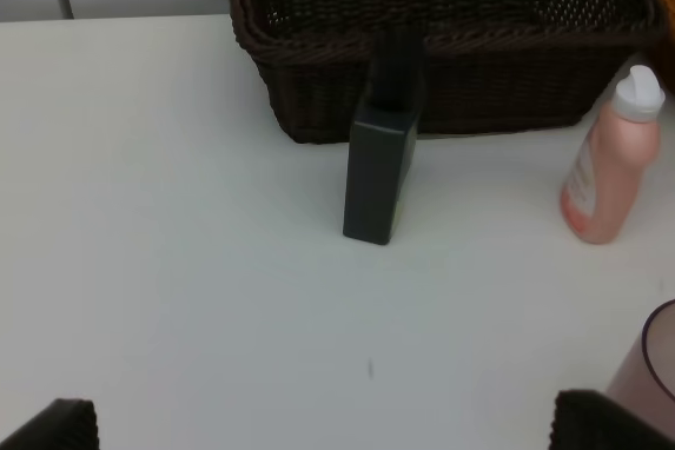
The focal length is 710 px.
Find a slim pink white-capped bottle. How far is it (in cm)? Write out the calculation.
Location: (621, 145)
Edges: (585, 139), (644, 168)
Apparent span = sqrt((644 - 585)^2 + (168 - 139)^2) = 66 px
Physical span: about 4.2 cm
Distance = focal length * physical span / apparent span = 710 * 4.2 / 66 = 45.2 cm
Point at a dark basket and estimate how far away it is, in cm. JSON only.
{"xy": [529, 33], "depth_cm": 47.2}
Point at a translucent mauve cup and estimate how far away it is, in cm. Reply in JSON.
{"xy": [642, 386], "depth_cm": 32.9}
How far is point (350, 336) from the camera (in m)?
0.438
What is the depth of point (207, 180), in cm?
52.3
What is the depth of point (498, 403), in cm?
41.1
